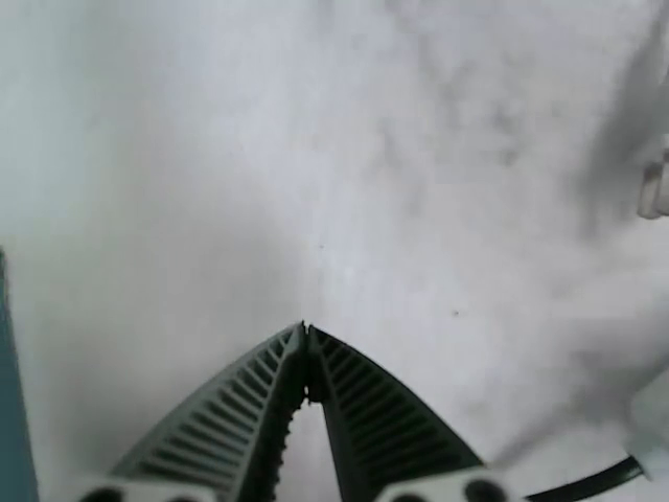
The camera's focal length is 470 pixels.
<question>Which one is more distant from the lens: the spot at (22, 478) or the spot at (618, 277)? Answer in a sentence.</question>
<answer>Between the spot at (618, 277) and the spot at (22, 478), the one that lies farther from the camera is the spot at (22, 478).</answer>
<question>Depth-wise, which is further back, the spot at (303, 123) or the spot at (225, 383)? Answer in a sentence.</question>
<answer>From the camera's viewpoint, the farther of the spot at (303, 123) and the spot at (225, 383) is the spot at (303, 123).</answer>
<question>Tell me how far it is between the spot at (653, 381) and the spot at (410, 174). Answer in a sentence.</question>
<answer>The distance of the spot at (653, 381) from the spot at (410, 174) is about 3.8 in.</answer>
<question>how far is it the spot at (618, 277) to the spot at (22, 478)
Answer in a sentence.</question>
<answer>The spot at (22, 478) lies at a distance from the spot at (618, 277) of about 8.9 in.</answer>
<question>depth from camera for the spot at (410, 174)
Answer in a sentence.</question>
<answer>The image puts the spot at (410, 174) at a depth of 6.0 in.</answer>
<question>How much farther from the camera is the spot at (159, 362) than the spot at (653, 381)? Answer in a sentence.</question>
<answer>With the spot at (653, 381) set to zero depth, the spot at (159, 362) sits at 1.1 in.</answer>
